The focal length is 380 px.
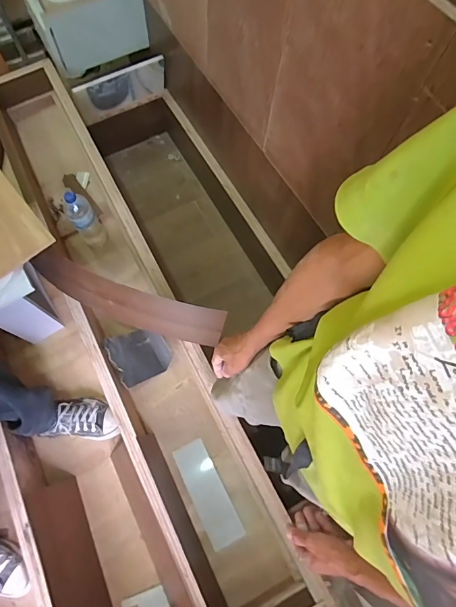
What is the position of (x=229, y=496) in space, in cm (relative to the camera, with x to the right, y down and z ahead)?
(-0.2, 51.8, 105.9)

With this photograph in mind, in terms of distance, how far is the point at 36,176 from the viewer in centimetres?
135.9

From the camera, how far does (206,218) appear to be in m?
1.61

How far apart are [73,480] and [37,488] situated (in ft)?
0.36

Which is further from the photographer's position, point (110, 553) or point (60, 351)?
point (60, 351)

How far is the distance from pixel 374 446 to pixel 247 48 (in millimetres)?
925

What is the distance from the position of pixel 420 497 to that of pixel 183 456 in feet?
2.92

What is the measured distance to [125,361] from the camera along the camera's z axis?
1.09 metres

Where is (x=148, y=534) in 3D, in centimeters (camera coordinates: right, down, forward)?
(-21.0, 59.5, 99.7)

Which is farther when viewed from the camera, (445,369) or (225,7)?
(225,7)

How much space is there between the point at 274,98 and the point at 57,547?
1.22 m

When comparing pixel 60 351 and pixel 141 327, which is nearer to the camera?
pixel 141 327

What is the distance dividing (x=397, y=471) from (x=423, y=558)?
0.06 metres

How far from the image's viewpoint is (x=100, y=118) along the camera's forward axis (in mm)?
1500

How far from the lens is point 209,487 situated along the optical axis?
106.1cm

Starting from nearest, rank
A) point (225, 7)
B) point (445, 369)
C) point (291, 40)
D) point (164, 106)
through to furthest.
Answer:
point (445, 369), point (291, 40), point (225, 7), point (164, 106)

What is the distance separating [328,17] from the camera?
663 mm

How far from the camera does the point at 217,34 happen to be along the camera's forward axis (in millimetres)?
963

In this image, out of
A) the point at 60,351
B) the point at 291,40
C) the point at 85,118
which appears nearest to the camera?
the point at 291,40

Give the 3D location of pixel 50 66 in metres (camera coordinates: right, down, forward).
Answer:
(-0.639, -0.851, 1.268)

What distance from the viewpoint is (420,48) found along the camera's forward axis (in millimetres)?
559

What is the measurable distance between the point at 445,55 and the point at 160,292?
2.629 ft

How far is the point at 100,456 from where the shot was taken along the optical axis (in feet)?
3.57
